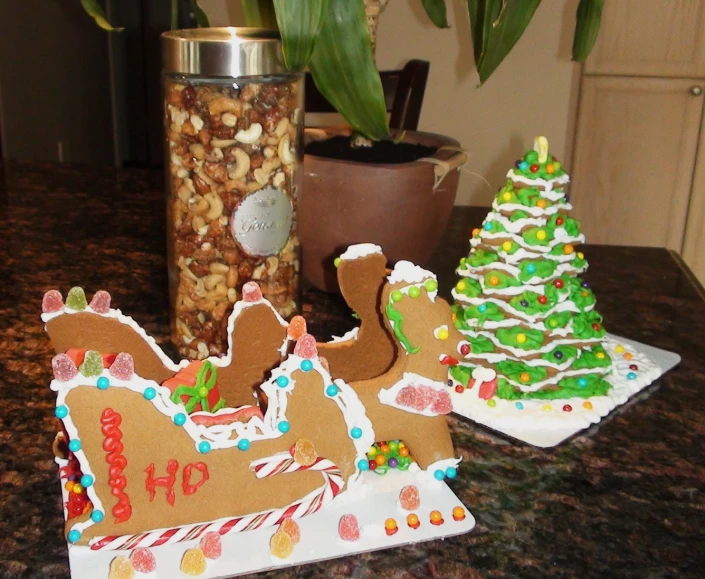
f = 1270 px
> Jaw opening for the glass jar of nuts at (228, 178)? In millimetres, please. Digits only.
102
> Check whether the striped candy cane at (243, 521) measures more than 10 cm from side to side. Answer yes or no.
no
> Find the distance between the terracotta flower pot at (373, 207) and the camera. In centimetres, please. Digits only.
111.2
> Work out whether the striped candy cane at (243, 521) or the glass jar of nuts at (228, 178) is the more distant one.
glass jar of nuts
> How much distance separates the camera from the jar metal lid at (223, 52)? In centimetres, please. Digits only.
93.1
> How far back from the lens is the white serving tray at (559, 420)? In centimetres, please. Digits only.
94.4
